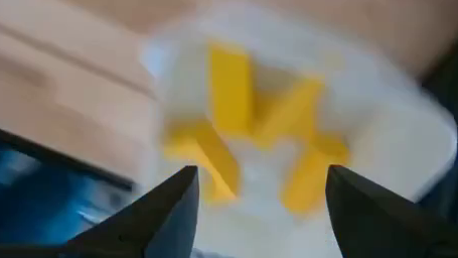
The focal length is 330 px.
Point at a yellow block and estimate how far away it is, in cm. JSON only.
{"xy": [230, 67], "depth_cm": 20.9}
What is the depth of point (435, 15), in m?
0.18
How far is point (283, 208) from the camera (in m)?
0.25
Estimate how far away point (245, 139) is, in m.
0.24
